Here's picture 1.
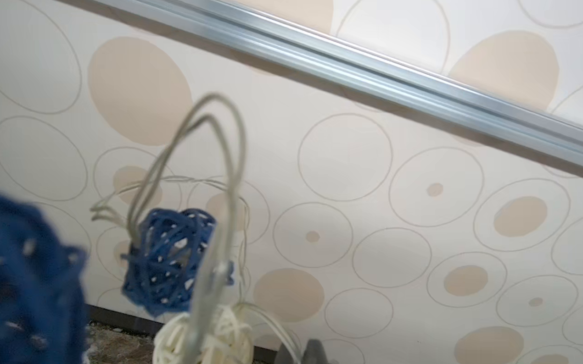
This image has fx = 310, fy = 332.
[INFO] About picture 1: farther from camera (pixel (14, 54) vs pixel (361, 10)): pixel (14, 54)
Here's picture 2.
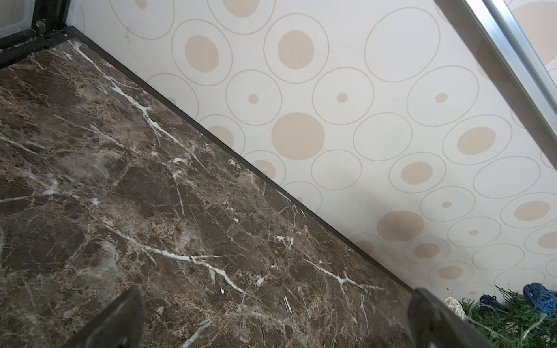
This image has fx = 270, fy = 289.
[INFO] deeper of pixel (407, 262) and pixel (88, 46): pixel (407, 262)
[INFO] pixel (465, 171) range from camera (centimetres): 52
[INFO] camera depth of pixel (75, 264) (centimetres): 27
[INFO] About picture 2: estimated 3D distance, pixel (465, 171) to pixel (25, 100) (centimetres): 70
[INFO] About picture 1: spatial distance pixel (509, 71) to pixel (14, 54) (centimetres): 47
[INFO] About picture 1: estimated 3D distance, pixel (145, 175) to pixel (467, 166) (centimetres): 37
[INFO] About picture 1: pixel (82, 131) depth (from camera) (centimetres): 35
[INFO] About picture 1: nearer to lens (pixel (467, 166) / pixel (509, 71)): pixel (509, 71)
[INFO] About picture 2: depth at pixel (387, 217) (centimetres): 63
